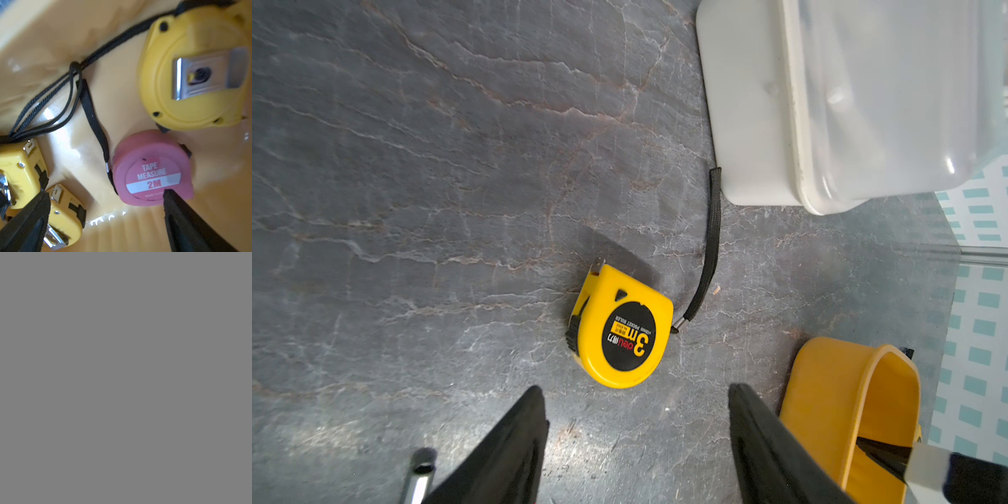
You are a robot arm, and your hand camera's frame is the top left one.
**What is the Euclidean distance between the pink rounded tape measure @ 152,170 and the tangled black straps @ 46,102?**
3.6 in

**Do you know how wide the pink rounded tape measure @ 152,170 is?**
2.2 in

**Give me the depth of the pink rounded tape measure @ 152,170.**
4.1 in

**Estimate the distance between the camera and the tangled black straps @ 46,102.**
4.1 in

